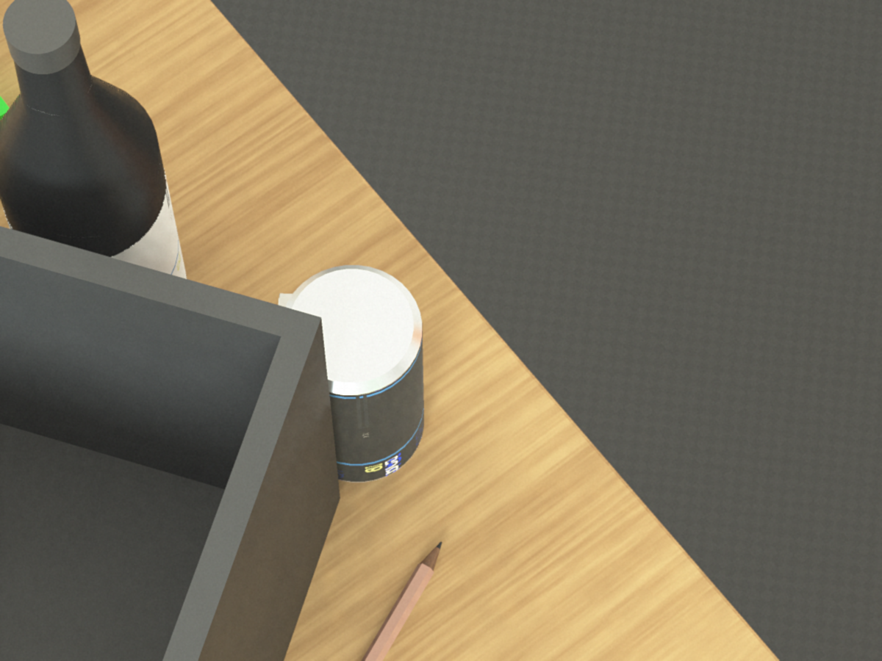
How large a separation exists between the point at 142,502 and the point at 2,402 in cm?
8.5

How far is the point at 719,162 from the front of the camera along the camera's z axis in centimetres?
247.4

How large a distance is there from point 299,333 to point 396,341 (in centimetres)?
11.2

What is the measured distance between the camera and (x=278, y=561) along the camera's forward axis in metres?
1.23

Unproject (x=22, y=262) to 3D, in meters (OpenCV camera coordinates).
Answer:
(-0.179, -0.029, 1.169)

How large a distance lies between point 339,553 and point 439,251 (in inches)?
43.58

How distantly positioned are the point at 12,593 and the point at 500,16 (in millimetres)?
1299

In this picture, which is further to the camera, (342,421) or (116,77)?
(116,77)

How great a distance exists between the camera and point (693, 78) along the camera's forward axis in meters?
2.51

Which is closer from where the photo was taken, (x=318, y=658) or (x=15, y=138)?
(x=15, y=138)

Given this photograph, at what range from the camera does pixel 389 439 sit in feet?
4.32

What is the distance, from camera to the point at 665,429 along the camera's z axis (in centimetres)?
236.8

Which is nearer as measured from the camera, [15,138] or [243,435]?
[15,138]

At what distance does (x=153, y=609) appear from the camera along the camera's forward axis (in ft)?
4.37

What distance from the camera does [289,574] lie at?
4.156 ft

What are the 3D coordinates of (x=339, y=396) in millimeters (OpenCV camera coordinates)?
(-47, 31, 1257)

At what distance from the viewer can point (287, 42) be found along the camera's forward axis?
252.6 centimetres
